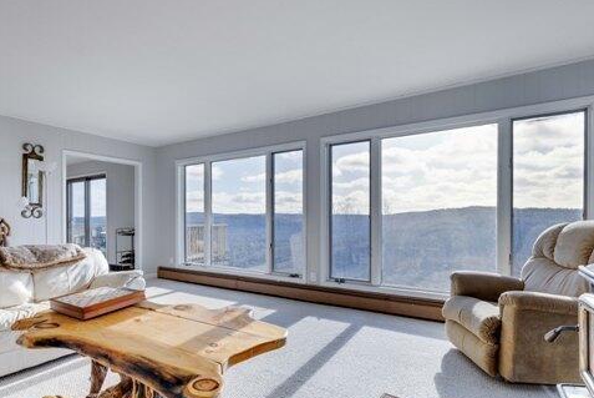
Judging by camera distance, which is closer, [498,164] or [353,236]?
[498,164]

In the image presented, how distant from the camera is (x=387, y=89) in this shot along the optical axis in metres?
4.06

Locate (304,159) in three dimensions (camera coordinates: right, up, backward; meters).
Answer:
(0.08, 0.54, -4.93)

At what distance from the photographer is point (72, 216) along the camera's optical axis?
25.8ft

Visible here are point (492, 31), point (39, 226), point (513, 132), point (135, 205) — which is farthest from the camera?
point (135, 205)

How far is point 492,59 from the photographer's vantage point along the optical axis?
3437 mm

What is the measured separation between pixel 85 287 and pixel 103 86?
2114 millimetres

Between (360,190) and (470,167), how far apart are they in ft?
4.01

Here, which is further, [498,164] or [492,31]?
[498,164]

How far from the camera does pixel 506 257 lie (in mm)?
3723

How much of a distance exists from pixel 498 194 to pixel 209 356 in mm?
3524

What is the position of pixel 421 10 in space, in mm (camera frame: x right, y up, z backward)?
(829, 1274, -2578)

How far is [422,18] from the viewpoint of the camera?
2671mm

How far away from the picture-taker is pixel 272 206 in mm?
5229

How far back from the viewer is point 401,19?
2675 millimetres

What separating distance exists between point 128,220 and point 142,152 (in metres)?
1.64

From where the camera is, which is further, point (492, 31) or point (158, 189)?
point (158, 189)

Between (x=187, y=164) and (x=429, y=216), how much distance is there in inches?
161

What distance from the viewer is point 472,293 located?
3.09 m

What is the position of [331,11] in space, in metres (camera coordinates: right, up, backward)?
(0.22, 1.28, -2.52)

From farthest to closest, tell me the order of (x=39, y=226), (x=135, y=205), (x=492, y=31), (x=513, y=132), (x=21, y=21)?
1. (x=135, y=205)
2. (x=39, y=226)
3. (x=513, y=132)
4. (x=492, y=31)
5. (x=21, y=21)

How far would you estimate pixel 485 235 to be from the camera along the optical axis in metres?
3.90

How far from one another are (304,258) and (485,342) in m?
2.61
